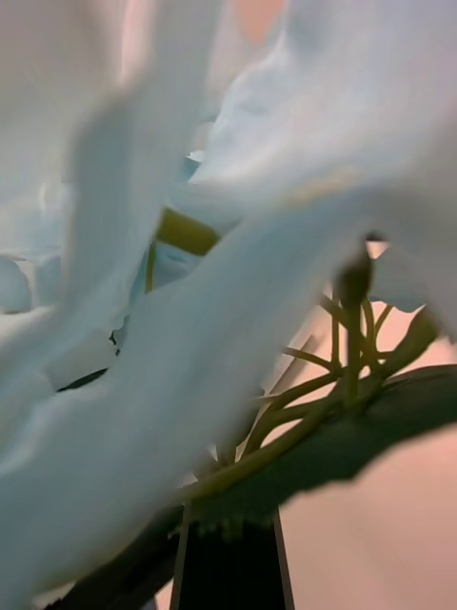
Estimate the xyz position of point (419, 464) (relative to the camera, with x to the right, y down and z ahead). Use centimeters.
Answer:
(21.4, 17.4, 40.6)

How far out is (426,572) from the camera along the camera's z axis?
1.132 ft

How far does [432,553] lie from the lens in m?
0.349

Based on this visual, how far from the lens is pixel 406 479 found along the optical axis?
40.8 cm

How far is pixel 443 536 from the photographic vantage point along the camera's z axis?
35.1cm

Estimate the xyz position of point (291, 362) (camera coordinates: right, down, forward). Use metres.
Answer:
(0.125, 0.103, 0.686)

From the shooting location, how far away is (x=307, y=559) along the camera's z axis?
0.441 meters

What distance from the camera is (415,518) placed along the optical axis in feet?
1.241

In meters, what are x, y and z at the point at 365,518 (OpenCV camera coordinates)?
(0.159, 0.239, 0.418)

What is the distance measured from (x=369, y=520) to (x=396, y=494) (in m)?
0.043

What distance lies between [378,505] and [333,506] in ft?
0.200

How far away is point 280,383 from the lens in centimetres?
67.8

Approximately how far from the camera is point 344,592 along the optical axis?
1.279 ft

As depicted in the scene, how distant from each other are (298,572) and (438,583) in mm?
165

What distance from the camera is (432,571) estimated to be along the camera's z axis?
0.342 meters
